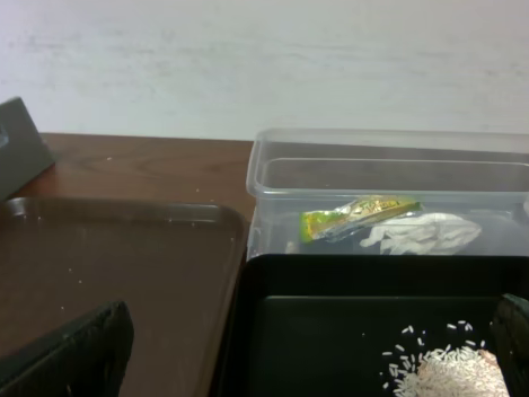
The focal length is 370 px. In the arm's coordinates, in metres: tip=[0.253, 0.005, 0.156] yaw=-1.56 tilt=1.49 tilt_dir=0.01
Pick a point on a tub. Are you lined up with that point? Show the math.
Tub: pixel (432, 164)
Where the gripper would land, going straight down: below the image
Offset right in the image: about 0.140 m
Offset up in the image: about 0.303 m
Image right, in the arm's axes = (cos(yaw), sin(yaw)) = (cos(-1.56), sin(-1.56)) = (0.011, -1.000)
Image up, in the arm's axes = (-sin(yaw), cos(yaw)) = (1.000, 0.011)
Move = offset right * image right + offset up * image up = 0.140 * (0.011, -1.000) + 0.303 * (1.000, 0.011) = (0.305, -0.137) m
Target = tip + move = (0.253, 0.005) + (0.305, -0.137) = (0.558, -0.132) m
Distance to move = sqrt(0.305^2 + (-0.137)^2) = 0.334 m
Lined up (within 0.02 m)? 0.334 >= 0.02, so no
